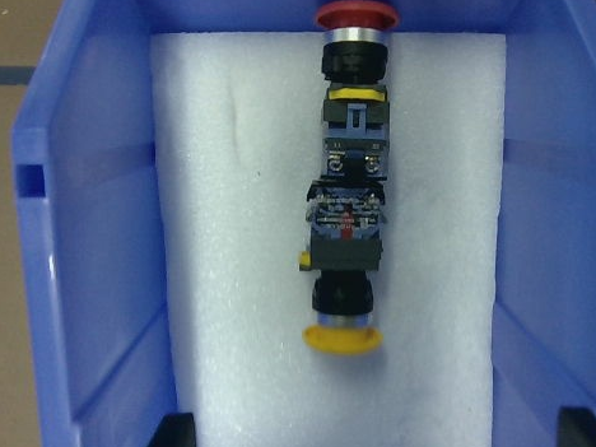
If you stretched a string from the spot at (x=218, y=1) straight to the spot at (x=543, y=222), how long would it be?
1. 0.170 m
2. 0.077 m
1
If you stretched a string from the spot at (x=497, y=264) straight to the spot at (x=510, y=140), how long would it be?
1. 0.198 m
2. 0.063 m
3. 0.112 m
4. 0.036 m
2
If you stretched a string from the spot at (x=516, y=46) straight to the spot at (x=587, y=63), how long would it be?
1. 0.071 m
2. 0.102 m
1
